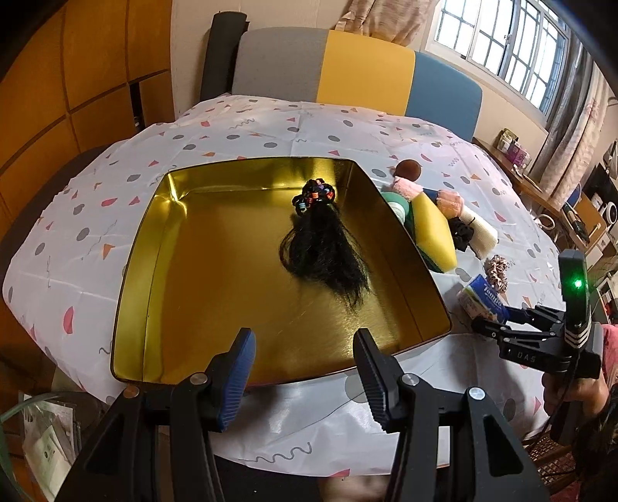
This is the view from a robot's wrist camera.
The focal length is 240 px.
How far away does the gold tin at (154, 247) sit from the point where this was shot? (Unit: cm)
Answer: 23.7 centimeters
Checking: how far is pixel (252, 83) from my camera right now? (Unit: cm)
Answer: 76.5 centimeters
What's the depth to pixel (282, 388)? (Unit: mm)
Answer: 181 millimeters
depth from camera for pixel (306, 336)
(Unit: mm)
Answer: 211 millimeters
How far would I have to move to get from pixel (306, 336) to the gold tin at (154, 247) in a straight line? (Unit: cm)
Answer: 19.9 centimeters
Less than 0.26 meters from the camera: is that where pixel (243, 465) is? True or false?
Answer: true
